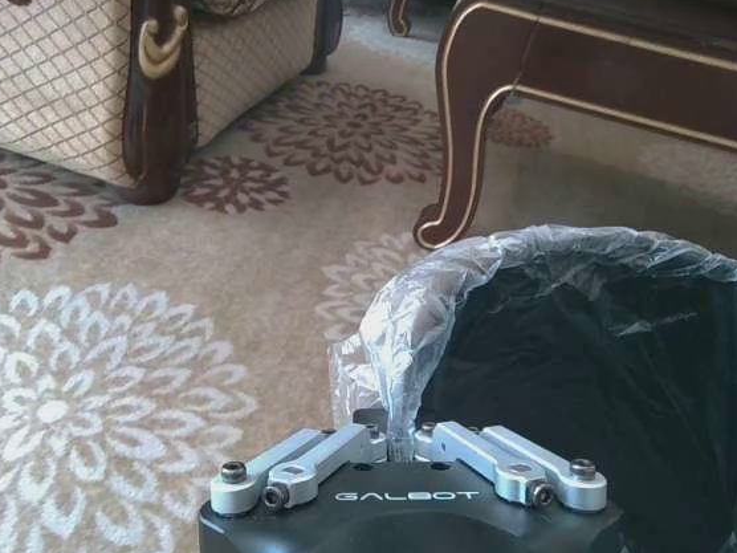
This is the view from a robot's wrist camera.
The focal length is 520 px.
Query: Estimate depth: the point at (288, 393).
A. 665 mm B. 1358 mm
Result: A.
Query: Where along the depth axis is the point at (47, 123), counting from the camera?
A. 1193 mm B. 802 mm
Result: B.
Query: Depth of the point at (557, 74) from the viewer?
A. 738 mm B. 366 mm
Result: A.
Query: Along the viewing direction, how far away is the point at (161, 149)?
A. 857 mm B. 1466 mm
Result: A.
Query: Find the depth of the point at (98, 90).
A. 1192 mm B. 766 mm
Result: B.
